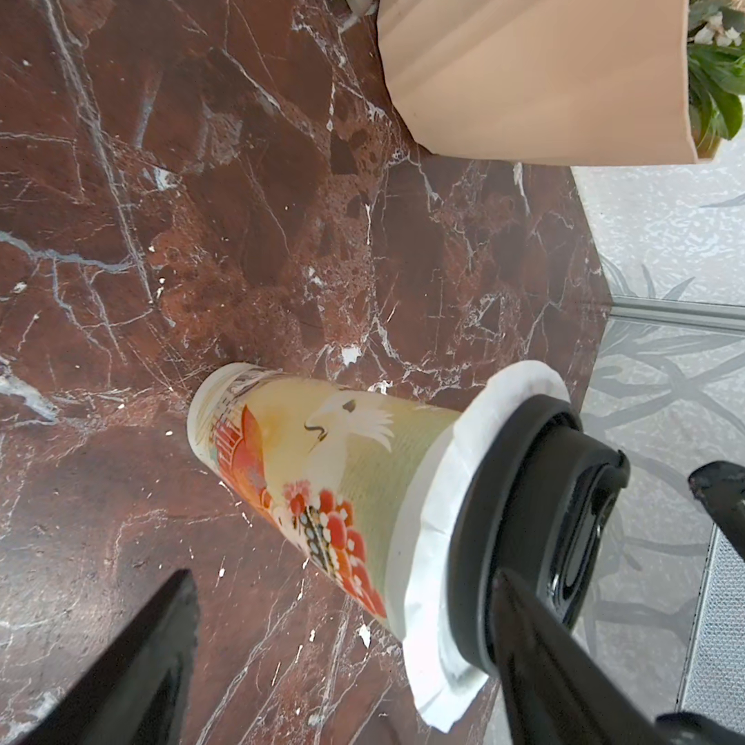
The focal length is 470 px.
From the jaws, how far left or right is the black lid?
60 millimetres right

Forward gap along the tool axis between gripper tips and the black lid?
41 millimetres

